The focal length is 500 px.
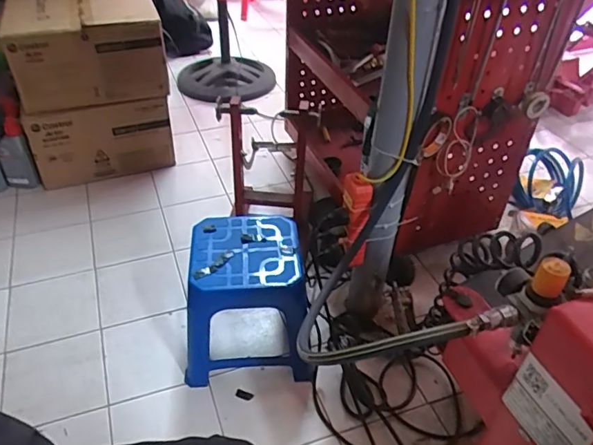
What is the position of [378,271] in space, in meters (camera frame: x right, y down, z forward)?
(0.173, 0.103, 1.073)

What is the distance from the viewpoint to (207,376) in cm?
103.9

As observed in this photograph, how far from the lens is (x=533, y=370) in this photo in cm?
57.9

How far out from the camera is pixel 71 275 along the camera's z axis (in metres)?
1.294

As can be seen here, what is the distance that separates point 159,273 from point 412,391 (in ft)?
2.216

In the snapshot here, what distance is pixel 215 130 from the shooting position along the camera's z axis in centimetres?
188.0

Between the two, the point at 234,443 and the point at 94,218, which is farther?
the point at 94,218

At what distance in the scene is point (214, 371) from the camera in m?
1.050

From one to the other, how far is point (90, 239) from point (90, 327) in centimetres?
34.5

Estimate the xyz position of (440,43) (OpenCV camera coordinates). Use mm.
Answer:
(218, -271, 774)

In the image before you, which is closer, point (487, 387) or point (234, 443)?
point (234, 443)

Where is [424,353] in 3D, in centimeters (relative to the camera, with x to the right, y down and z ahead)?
(27.8, 28.4, 111.0)

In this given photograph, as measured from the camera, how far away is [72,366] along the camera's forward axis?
1067mm

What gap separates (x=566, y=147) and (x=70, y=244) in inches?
71.04

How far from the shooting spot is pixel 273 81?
2.308 m

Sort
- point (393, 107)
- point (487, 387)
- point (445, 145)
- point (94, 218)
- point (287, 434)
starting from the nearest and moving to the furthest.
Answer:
1. point (487, 387)
2. point (393, 107)
3. point (287, 434)
4. point (445, 145)
5. point (94, 218)

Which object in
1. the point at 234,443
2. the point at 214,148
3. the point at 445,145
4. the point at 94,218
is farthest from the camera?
the point at 214,148

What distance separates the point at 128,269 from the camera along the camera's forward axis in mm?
1320

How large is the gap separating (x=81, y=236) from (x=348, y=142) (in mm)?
902

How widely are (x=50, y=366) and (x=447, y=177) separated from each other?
0.970 m

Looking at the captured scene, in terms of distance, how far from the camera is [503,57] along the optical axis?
1017mm

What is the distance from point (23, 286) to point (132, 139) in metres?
0.576

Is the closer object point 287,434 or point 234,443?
point 234,443
